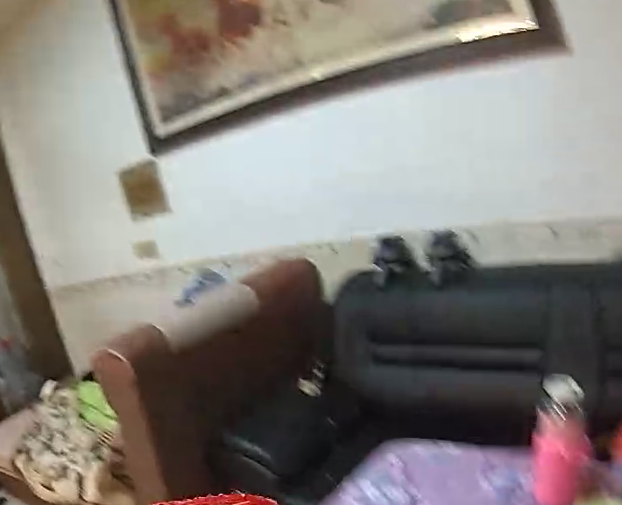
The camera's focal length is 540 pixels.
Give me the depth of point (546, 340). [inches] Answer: About 60.6 inches.
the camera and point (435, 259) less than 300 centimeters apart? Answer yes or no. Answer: Yes.
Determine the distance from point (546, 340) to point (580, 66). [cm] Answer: About 88.9 centimeters.
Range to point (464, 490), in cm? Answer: About 78.3 centimeters.
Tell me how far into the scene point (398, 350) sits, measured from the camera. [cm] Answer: About 182.1 centimeters.
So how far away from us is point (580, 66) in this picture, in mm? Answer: About 1531 millimeters.
